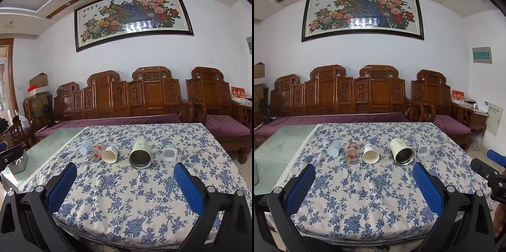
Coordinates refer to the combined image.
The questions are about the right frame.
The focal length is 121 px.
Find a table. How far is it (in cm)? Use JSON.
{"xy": [286, 142], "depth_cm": 70.1}
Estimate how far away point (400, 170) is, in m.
0.478
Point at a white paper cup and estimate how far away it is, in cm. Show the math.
Location: (370, 154)
Endpoints: (364, 145), (374, 163)
Apparent size = √((374 - 364)² + (163 - 145)²) = 21 px
Actual size ≈ 9.1 cm
Distance from the camera = focal length × actual size / apparent size = 121 × 9.1 / 21 = 52.4 cm
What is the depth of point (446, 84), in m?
1.492
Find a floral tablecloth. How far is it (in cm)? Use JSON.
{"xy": [364, 189], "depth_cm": 39.9}
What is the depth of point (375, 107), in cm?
157.6
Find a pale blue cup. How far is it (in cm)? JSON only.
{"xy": [334, 148], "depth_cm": 56.2}
